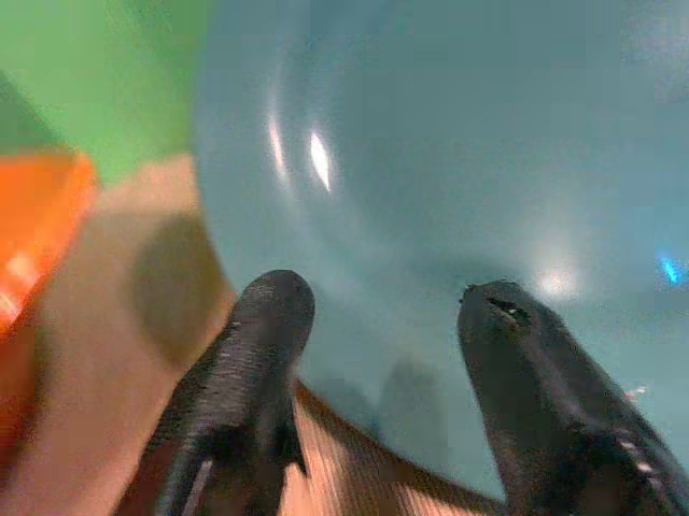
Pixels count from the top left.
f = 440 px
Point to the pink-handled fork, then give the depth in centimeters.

not in the image

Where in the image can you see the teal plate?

452,161

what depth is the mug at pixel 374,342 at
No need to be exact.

can't see any mug

